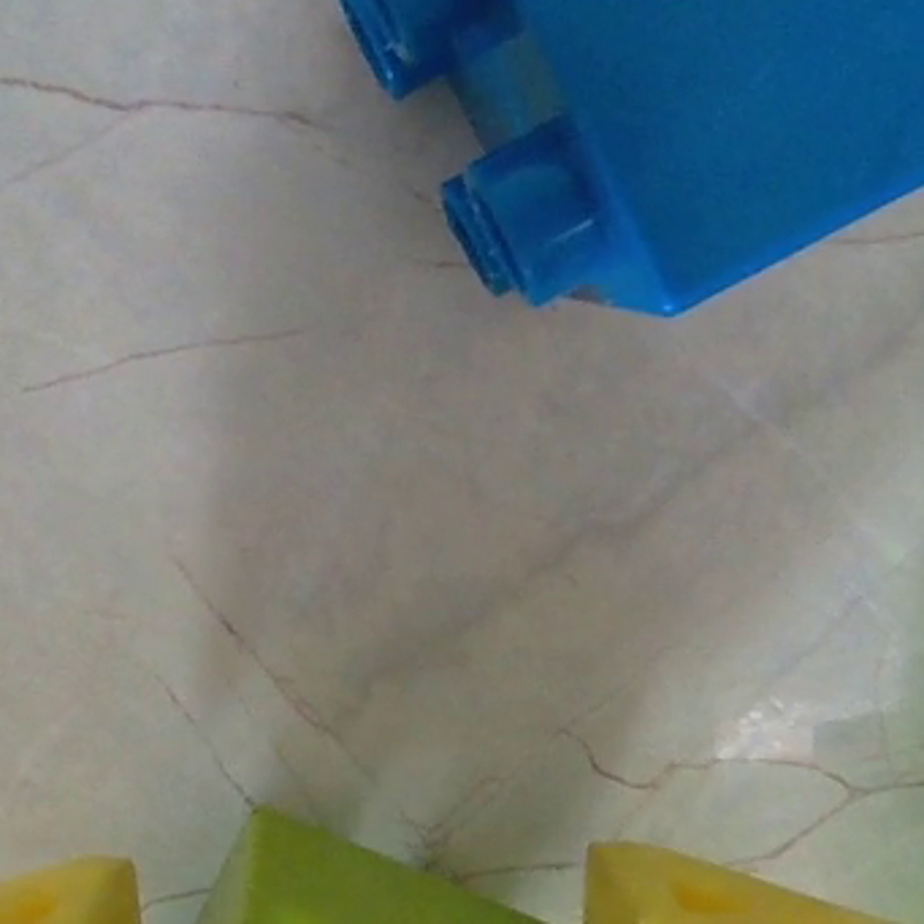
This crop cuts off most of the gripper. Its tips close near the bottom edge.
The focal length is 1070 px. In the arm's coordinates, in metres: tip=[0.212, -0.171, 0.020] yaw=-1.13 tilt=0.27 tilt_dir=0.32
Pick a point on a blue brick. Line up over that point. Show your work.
Blue brick: pixel (695, 47)
Going straight down, the gripper lands at: (353, 907)
Error right in the image ≈ 0.016 m
Error up in the image ≈ 0.064 m
Image right, in the arm's axes = (cos(yaw), sin(yaw)) = (cos(-1.13), sin(-1.13)) = (0.427, -0.904)
Image up, in the arm's axes = (-sin(yaw), cos(yaw)) = (0.904, 0.427)
Move = error right * image right + error up * image up = 0.016 * (0.427, -0.904) + 0.064 * (0.904, 0.427) = (0.065, 0.013) m
Goal = tip + move = (0.212, -0.171) + (0.065, 0.013) = (0.277, -0.158) m
Distance to move = sqrt(0.065^2 + 0.013^2) = 0.066 m
Lined up already (within 0.02 m)? 0.066 >= 0.02, so no
